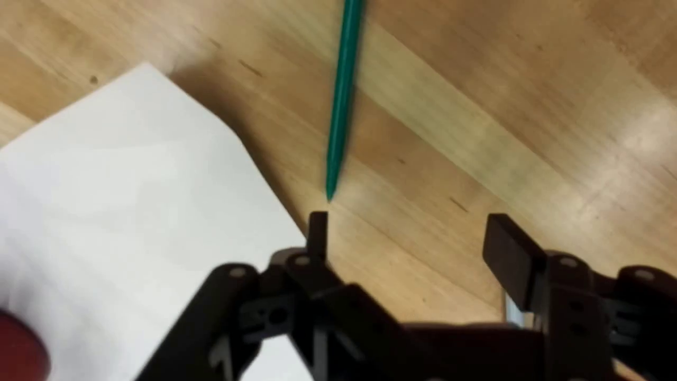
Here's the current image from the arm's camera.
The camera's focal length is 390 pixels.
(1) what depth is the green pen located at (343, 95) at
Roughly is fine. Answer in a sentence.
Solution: Seen from the camera, the green pen located at (343, 95) lies at a depth of 17 centimeters.
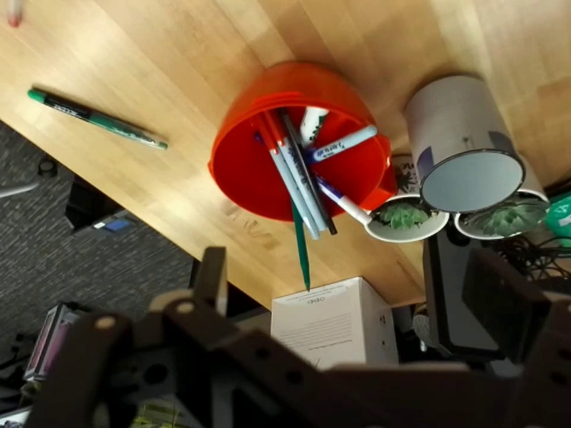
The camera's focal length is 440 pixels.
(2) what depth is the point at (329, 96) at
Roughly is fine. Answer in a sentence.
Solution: Seen from the camera, the point at (329, 96) lies at a depth of 31 centimeters.
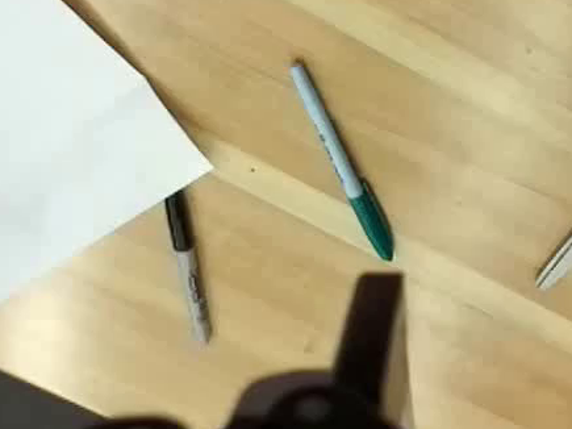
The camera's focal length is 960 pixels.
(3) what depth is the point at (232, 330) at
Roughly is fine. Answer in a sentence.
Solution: Seen from the camera, the point at (232, 330) lies at a depth of 69 centimeters.
